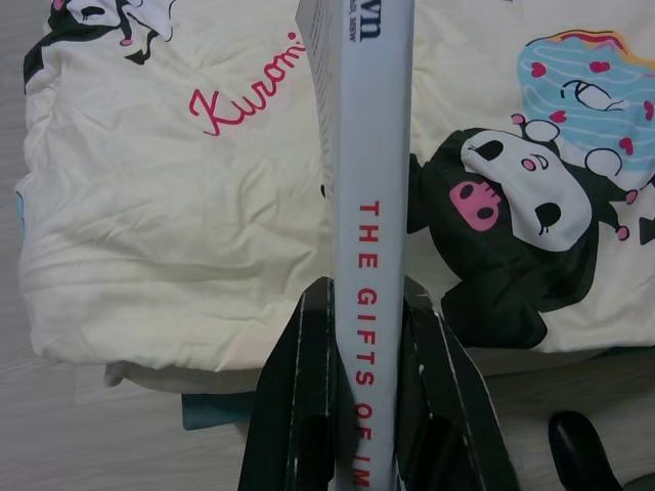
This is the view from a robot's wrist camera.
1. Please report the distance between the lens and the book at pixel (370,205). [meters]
0.070 m
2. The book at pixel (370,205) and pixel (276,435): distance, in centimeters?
3.9 cm
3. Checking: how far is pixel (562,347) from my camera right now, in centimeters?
30.3 cm
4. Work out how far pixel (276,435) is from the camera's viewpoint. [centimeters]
6.3 cm
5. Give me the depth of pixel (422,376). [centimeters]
6.8 cm
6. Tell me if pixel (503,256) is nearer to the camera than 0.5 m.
Yes
